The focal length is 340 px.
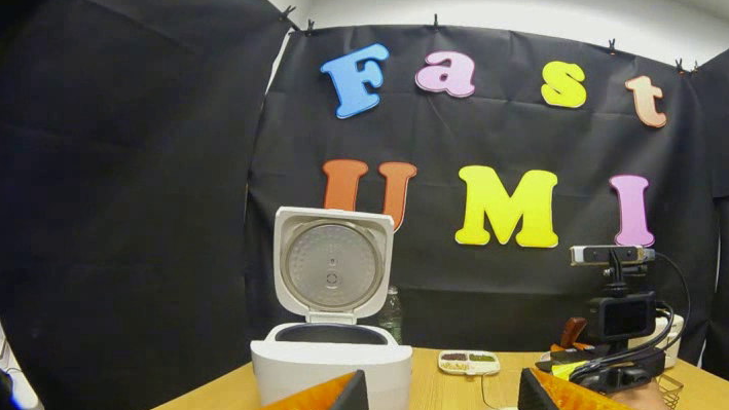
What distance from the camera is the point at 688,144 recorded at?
0.728 metres

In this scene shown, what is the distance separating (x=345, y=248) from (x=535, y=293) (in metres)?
0.671

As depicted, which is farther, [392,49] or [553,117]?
[392,49]

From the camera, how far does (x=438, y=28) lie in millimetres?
1135

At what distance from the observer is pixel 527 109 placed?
98.2 cm

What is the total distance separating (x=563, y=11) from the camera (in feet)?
3.451

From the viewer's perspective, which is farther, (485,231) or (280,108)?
(280,108)

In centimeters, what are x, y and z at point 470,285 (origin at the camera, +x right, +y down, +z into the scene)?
(32.1, 28.3, 94.7)

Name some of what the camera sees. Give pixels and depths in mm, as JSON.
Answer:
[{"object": "pale rice dish", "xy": [469, 366], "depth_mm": 657}]

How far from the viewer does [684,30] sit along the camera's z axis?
78.4 centimetres

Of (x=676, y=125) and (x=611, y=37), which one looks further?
(x=611, y=37)

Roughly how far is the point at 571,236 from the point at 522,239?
0.167m

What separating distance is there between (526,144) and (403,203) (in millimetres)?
466

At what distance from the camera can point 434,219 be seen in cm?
100.8

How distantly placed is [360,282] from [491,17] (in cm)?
130.7

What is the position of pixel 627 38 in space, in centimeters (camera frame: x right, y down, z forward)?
(105.9, -90.3, 92.2)

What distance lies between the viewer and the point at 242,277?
106.5cm

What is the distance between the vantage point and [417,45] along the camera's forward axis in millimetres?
1140
